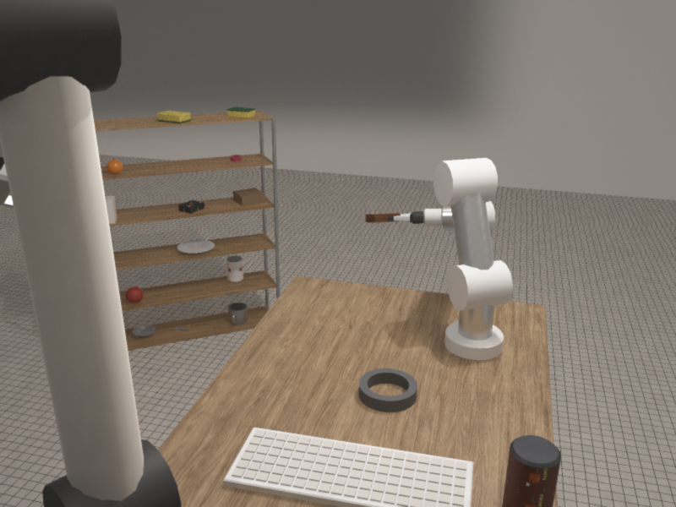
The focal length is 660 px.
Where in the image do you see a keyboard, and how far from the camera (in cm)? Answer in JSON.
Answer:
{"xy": [347, 472], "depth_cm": 98.7}

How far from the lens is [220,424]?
1119mm

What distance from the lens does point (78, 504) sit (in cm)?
67.1

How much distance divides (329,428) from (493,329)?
0.444 meters

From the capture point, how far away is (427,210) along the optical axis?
1.724 metres

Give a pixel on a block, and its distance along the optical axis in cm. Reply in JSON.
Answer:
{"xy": [379, 217], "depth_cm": 172.7}

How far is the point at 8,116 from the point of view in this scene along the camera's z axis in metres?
0.549

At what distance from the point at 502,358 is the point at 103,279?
913mm

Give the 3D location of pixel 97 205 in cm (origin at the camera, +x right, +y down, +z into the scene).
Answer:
(-21.9, -4.4, 60.3)

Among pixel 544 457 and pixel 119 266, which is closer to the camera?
pixel 544 457

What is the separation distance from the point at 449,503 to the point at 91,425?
521 millimetres

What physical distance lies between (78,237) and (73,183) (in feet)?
0.160

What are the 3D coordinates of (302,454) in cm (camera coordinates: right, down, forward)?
(-5.6, 31.1, 102.5)

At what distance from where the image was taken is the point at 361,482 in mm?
967

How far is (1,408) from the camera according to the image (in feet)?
8.242

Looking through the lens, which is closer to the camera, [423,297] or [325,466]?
[325,466]

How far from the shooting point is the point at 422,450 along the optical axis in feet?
3.481

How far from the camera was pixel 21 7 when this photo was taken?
50.8cm

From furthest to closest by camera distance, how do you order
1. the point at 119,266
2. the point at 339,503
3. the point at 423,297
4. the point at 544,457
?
the point at 119,266 > the point at 423,297 > the point at 339,503 > the point at 544,457
